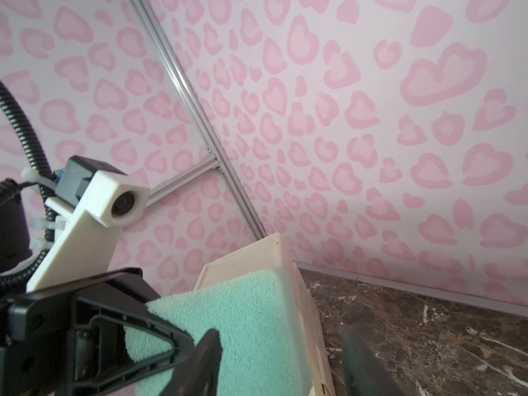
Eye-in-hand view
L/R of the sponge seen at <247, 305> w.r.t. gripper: left
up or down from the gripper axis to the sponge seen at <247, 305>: down
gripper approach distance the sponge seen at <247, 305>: 3.7 cm
